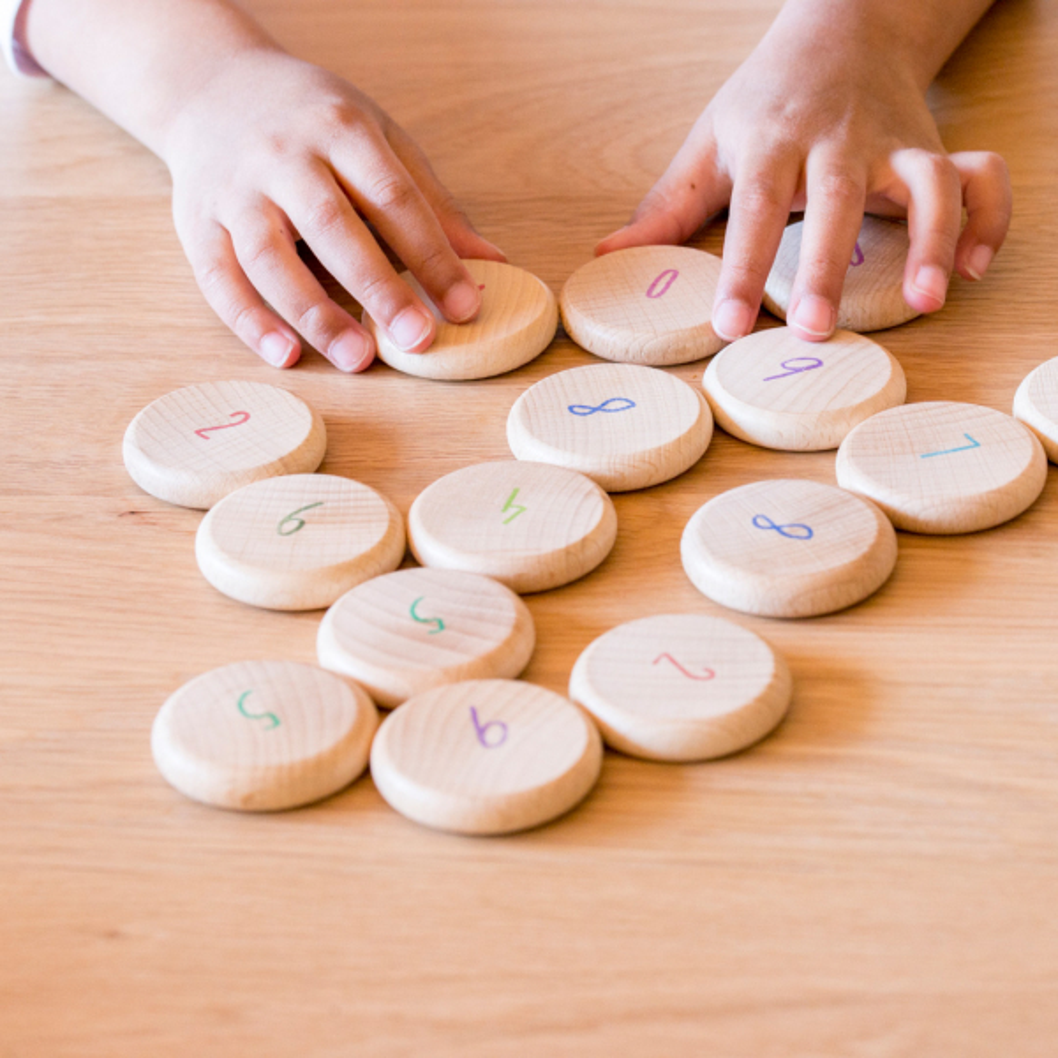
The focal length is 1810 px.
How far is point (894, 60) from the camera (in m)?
0.574
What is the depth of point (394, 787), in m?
0.389
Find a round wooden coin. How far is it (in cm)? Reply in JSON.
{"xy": [485, 757], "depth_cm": 39.1}
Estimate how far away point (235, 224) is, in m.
0.534
